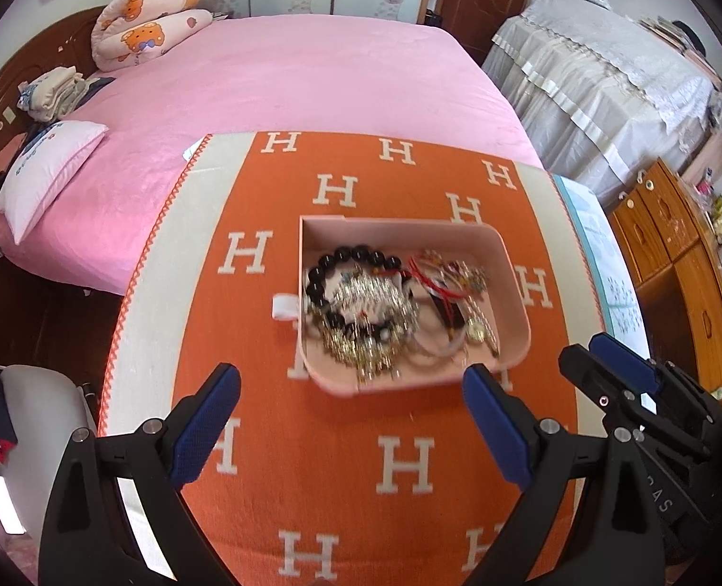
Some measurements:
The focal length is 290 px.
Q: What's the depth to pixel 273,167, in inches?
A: 12.2 in
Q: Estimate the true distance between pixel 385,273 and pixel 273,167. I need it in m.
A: 0.190 m
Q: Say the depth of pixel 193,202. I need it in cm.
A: 27.7 cm
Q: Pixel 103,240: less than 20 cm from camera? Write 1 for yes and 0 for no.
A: 0
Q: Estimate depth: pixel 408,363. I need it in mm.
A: 229 mm
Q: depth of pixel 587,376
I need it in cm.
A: 11.0 cm
